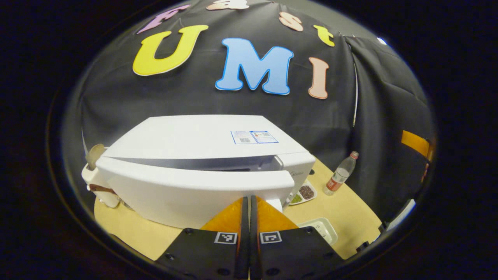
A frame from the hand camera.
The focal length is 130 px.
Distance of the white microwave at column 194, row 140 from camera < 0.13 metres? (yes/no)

No

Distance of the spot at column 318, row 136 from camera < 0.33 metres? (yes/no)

No

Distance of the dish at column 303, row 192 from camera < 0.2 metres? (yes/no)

No

